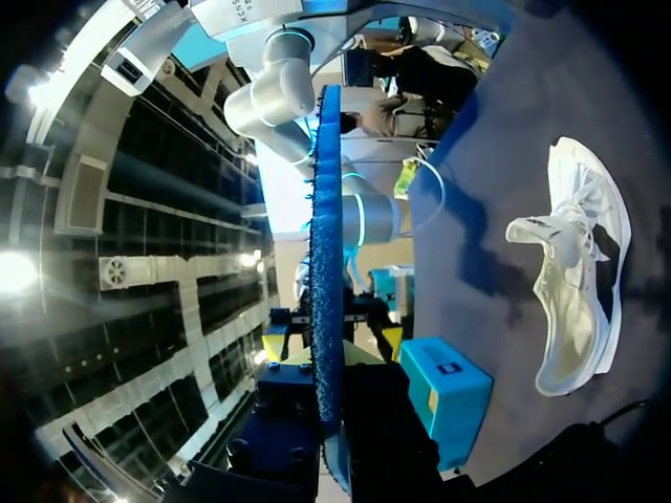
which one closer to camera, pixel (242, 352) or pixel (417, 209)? Closer: pixel (417, 209)
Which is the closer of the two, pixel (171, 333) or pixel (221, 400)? Pixel (171, 333).
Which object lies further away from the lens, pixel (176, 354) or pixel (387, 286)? It's pixel (176, 354).
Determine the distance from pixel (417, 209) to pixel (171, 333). That's roughly 4.88 m.
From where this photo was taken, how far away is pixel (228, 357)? It's 5.04 m away.
